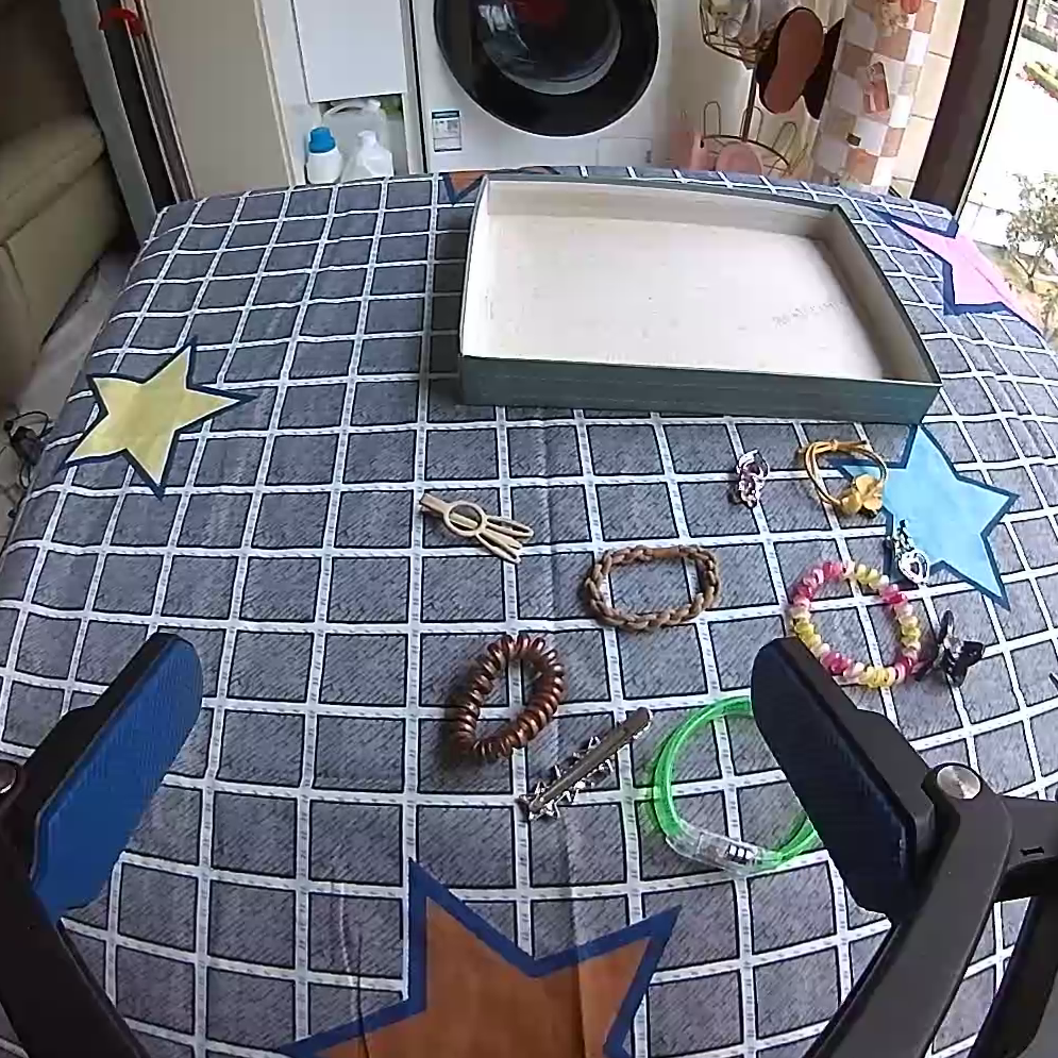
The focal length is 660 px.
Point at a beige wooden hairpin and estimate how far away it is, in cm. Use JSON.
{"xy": [477, 524], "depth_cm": 31.5}
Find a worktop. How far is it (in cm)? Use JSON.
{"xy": [297, 618], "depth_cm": 28.8}
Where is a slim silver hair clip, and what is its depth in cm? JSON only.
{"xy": [586, 763], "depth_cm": 23.4}
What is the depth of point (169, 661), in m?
0.098
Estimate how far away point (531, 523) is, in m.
0.315
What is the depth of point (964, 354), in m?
0.378
